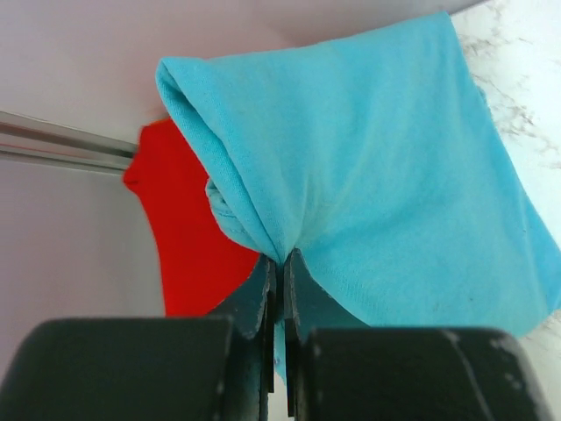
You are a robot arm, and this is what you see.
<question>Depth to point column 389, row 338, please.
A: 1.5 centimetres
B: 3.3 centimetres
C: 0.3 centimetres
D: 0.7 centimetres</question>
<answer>B</answer>
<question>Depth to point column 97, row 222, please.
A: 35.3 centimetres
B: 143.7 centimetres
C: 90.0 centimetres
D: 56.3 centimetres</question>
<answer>A</answer>
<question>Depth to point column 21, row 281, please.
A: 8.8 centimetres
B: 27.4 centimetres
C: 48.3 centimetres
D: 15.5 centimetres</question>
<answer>B</answer>
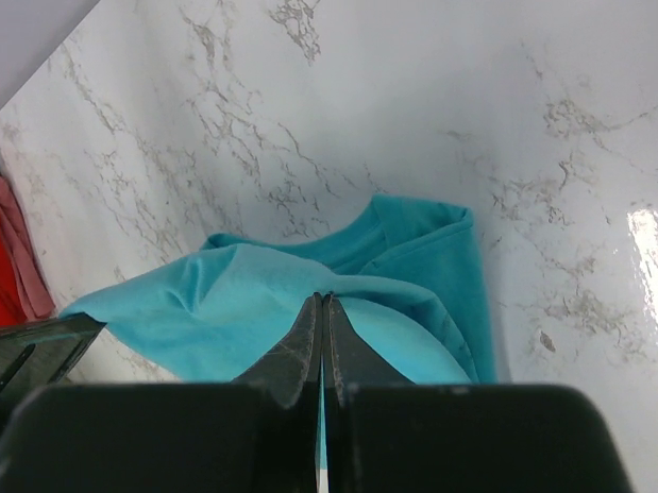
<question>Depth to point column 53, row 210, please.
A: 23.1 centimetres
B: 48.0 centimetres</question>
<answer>B</answer>
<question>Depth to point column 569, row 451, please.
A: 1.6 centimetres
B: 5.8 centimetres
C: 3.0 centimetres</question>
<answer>C</answer>
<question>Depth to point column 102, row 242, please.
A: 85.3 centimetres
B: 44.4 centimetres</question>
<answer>B</answer>
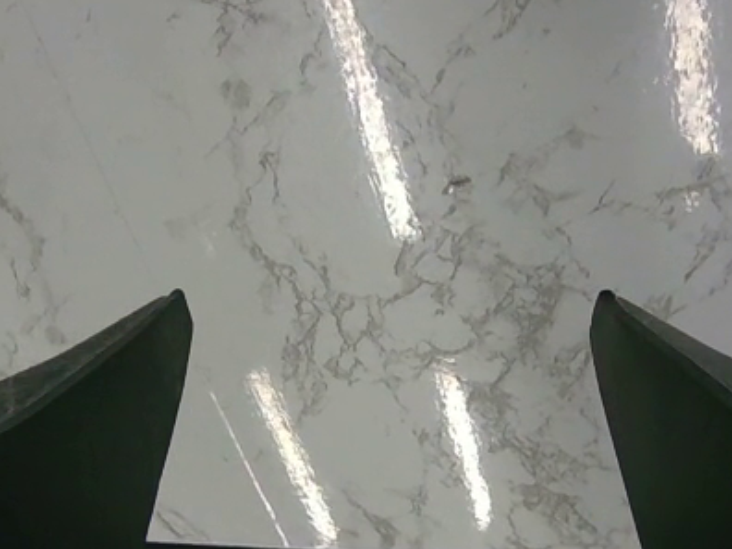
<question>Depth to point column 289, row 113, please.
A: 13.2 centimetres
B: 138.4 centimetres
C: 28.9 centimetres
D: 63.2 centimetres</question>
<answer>C</answer>
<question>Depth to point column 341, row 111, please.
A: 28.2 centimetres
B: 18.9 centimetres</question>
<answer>A</answer>
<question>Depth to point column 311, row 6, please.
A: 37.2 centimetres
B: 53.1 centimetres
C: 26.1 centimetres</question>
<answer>C</answer>
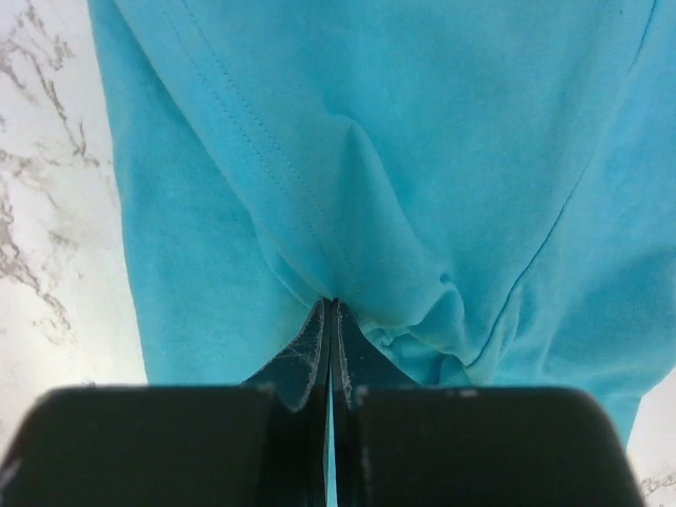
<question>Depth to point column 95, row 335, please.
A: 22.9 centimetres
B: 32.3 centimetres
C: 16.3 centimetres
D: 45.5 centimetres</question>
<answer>C</answer>
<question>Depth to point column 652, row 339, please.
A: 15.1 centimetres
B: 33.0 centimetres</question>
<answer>A</answer>
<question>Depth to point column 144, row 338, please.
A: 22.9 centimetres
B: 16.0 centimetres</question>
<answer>B</answer>
